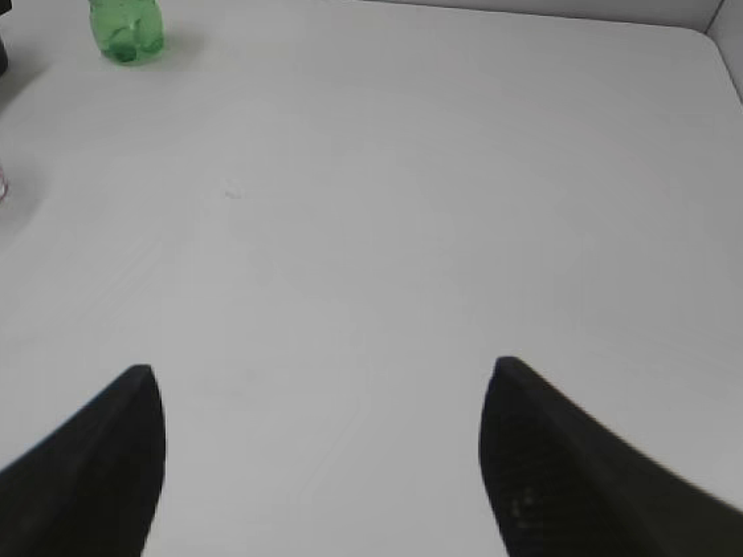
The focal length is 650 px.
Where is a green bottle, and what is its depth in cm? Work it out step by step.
Location: (126, 20)
Endpoints: (92, 27), (160, 18)
Apparent size = √((160 - 92)² + (27 - 18)²) = 69 px
Physical size ≈ 5.6 cm
Distance from the camera = focal length · physical size / apparent size = 650 · 5.6 / 69 = 52.8 cm
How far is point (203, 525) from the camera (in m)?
0.317
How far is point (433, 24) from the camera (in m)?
0.618
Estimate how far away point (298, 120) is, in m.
0.521
